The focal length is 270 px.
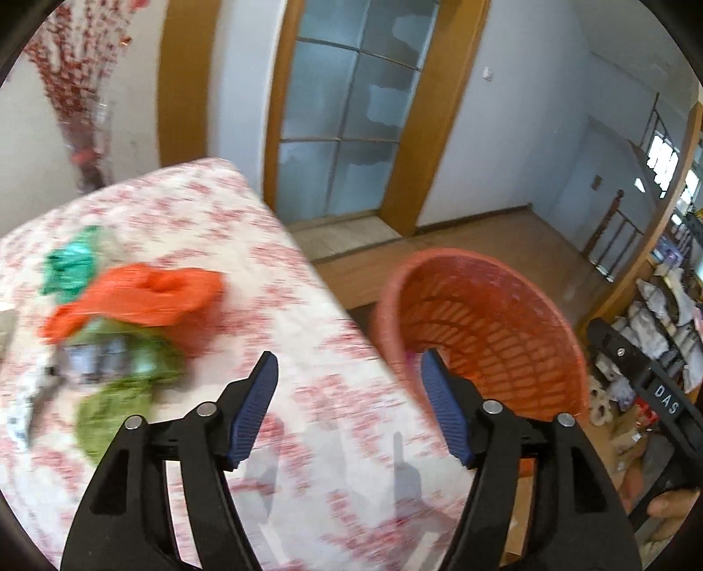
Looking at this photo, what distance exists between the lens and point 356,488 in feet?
0.402

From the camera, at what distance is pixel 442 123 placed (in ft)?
4.013

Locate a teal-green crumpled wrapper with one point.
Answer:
(70, 264)

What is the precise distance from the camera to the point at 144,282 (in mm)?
140

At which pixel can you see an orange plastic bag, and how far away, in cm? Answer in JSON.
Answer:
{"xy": [145, 292], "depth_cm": 12.5}

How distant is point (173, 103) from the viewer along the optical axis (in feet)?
1.660

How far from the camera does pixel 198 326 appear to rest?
0.174m

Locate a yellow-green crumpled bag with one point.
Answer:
(119,404)

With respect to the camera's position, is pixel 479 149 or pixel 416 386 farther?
pixel 479 149

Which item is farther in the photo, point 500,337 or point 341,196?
point 341,196

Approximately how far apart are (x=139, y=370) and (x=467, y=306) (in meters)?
0.401

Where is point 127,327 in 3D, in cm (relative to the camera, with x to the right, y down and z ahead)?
(-12.1, 2.2, 10.9)

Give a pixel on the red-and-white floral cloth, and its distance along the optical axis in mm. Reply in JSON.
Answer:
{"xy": [308, 417], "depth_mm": 149}

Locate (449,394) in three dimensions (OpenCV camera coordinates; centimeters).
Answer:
(3.4, 3.7, 8.4)

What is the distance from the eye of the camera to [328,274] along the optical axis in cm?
137.0

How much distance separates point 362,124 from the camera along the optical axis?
4.216 ft

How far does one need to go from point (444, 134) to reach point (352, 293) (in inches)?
39.41

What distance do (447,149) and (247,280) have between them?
1558 millimetres

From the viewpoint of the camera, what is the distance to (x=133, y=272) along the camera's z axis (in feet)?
0.461

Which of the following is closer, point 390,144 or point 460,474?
point 460,474

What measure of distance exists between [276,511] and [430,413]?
0.399 feet
